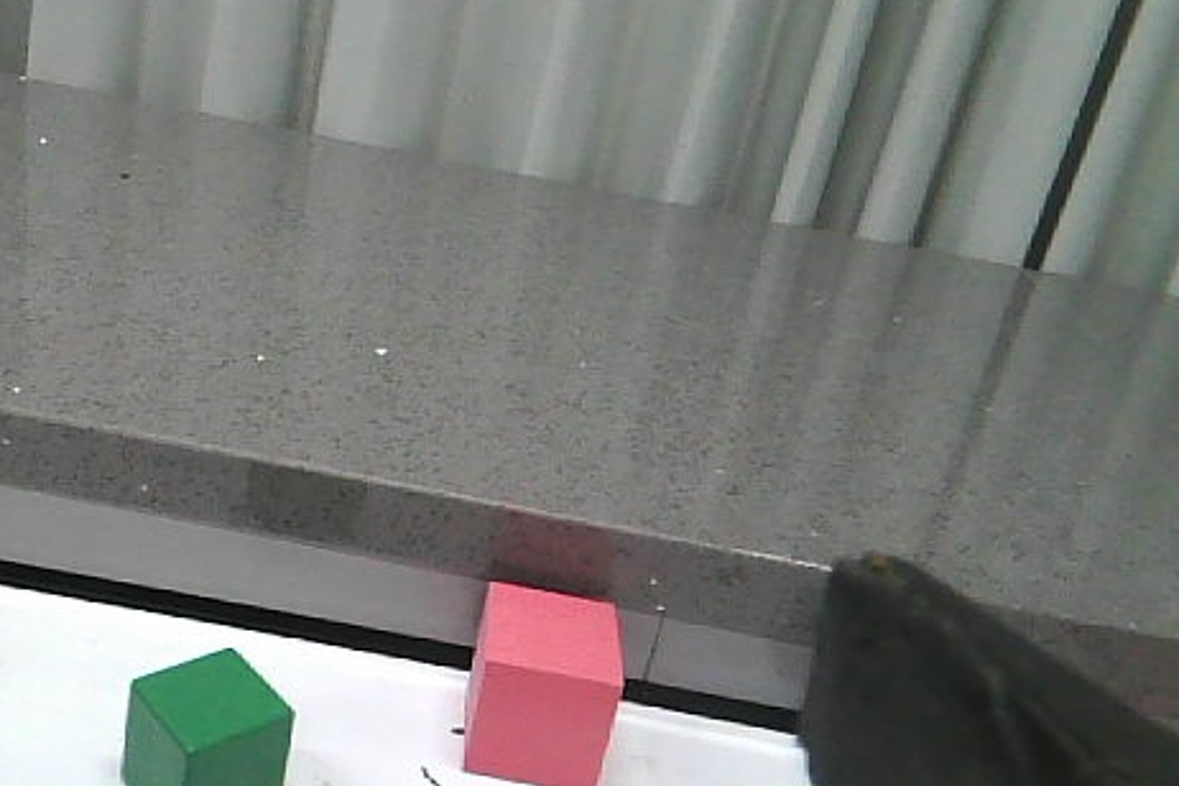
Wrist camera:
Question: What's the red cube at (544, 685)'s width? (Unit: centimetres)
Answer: 6.1 centimetres

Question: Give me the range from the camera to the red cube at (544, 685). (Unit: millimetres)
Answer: 528 millimetres

